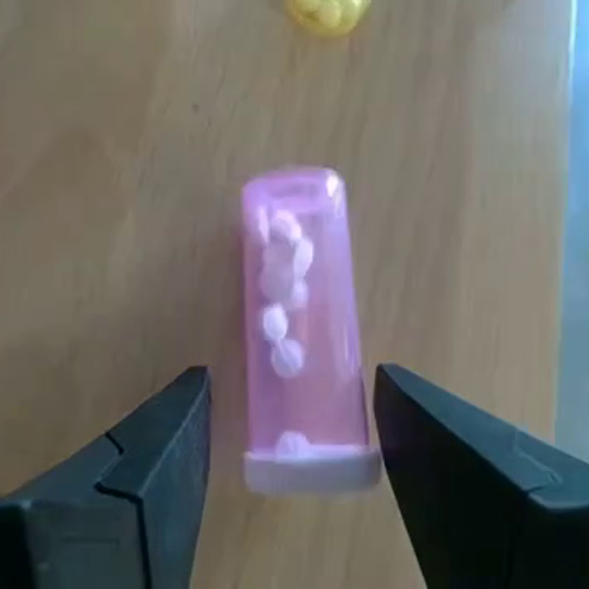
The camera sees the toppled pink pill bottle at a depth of 11 centimetres.
